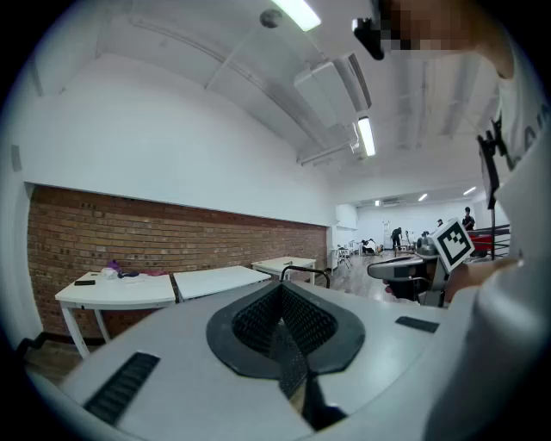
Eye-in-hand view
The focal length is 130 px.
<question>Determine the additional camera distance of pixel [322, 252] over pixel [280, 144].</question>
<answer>Approx. 4.0 feet</answer>
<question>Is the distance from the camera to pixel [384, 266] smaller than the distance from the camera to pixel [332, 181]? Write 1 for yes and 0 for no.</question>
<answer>1</answer>
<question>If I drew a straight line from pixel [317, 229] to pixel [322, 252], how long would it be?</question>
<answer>Approx. 2.4 feet</answer>
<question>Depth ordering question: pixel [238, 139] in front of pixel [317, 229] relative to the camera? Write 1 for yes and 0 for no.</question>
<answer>1</answer>
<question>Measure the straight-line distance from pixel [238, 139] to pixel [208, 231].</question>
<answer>Approx. 4.2 feet</answer>
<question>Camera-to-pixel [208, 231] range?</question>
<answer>Approx. 4.5 feet</answer>
